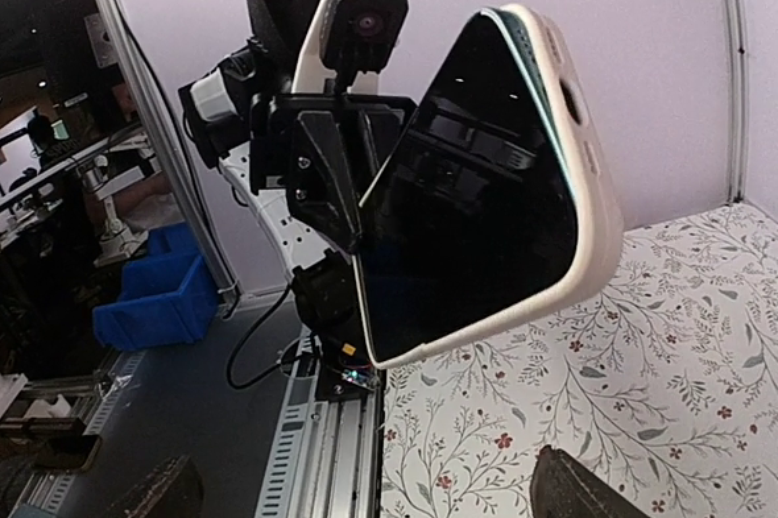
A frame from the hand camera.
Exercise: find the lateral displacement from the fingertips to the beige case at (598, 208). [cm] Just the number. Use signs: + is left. -4.2
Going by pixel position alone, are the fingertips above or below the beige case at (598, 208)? below
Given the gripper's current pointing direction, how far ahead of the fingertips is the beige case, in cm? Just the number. 0.6
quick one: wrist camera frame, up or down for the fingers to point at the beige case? up
